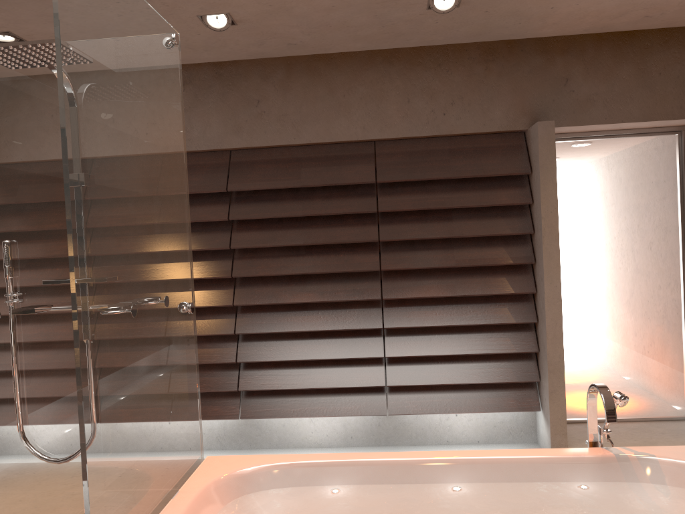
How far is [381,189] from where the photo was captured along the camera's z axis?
3.90 metres

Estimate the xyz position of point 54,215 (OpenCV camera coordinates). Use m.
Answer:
(-1.17, -0.17, 2.41)

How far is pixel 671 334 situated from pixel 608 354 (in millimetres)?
440

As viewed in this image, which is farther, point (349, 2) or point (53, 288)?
point (349, 2)

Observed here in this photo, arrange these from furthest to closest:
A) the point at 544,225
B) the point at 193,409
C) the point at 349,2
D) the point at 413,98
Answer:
the point at 413,98
the point at 544,225
the point at 349,2
the point at 193,409

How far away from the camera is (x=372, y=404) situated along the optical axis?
3899mm

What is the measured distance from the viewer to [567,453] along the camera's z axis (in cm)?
223

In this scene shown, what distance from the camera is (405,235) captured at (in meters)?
3.83

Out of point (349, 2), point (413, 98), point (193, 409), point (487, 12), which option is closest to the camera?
point (193, 409)

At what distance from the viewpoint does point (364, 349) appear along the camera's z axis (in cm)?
389

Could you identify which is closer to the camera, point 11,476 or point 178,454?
point 178,454

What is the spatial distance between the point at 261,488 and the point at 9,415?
1.11 m

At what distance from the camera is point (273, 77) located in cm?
393

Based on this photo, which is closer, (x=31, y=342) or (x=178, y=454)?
(x=178, y=454)

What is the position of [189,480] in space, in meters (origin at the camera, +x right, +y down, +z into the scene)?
(-0.56, 0.81, 2.16)

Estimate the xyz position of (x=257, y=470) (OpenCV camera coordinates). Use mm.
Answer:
(-326, 816, 2266)

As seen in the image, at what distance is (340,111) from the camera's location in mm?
3904

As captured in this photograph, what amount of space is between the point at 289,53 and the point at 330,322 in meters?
1.71

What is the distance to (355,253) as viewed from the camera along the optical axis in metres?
3.91

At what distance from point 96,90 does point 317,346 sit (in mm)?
2561

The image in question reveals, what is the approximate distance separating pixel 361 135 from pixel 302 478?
233cm

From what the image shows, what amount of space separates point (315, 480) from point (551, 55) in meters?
2.99

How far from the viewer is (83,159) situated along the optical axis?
156 cm
